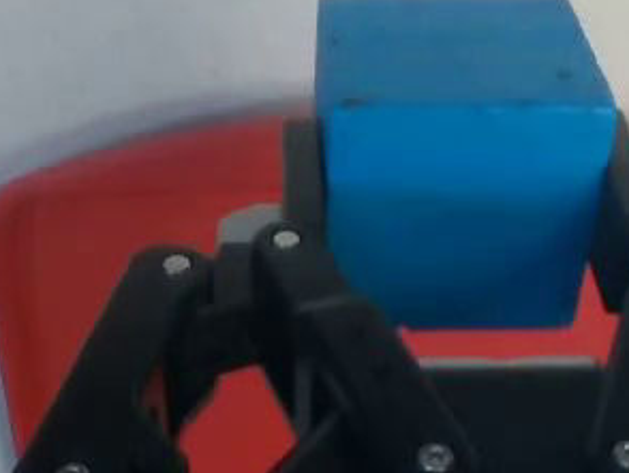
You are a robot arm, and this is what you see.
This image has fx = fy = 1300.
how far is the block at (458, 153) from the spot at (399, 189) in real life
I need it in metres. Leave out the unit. 0.011
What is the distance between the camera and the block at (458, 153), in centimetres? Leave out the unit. 19.9
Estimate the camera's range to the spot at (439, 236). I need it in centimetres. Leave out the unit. 20.7
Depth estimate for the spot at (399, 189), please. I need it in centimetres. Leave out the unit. 20.2
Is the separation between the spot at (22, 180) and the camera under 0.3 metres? No
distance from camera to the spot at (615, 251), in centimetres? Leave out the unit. 19.3
